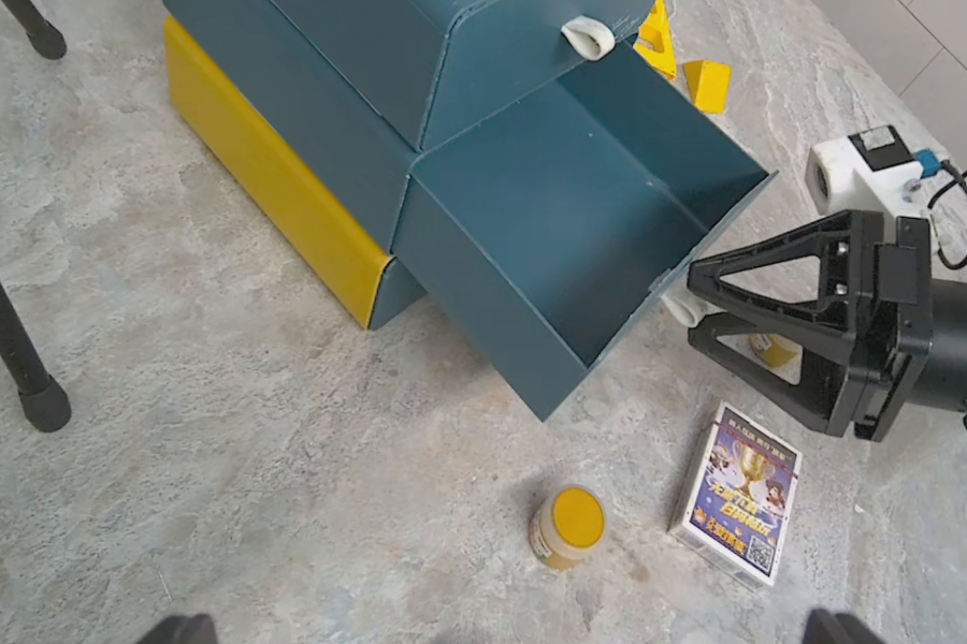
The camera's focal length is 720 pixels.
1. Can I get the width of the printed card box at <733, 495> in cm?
6.3 cm.
